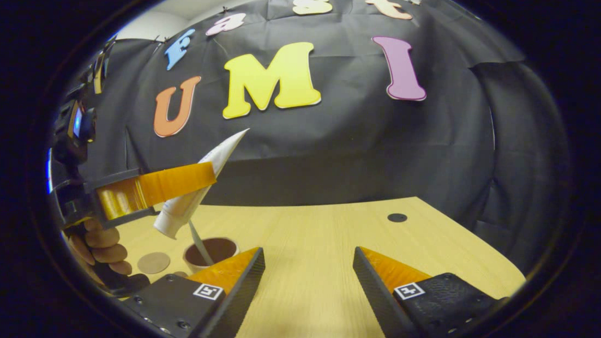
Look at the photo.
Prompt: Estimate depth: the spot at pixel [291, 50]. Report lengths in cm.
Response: Around 50.6 centimetres.

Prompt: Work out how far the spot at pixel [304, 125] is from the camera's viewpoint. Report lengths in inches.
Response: I'd say 20.8 inches.

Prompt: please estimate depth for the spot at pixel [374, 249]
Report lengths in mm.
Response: Close to 277 millimetres.

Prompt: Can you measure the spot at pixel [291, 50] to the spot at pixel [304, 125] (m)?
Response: 0.350 metres

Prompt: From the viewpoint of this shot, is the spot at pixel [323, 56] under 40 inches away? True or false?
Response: true

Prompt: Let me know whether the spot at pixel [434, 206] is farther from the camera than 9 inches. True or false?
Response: true

